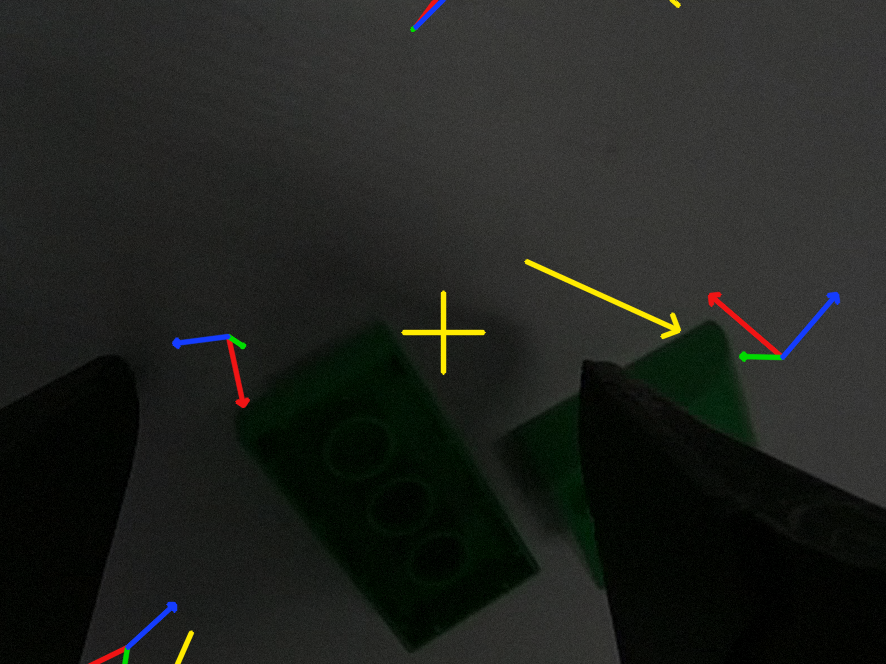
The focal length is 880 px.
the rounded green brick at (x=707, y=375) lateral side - Right
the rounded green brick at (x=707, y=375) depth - 17.0 cm
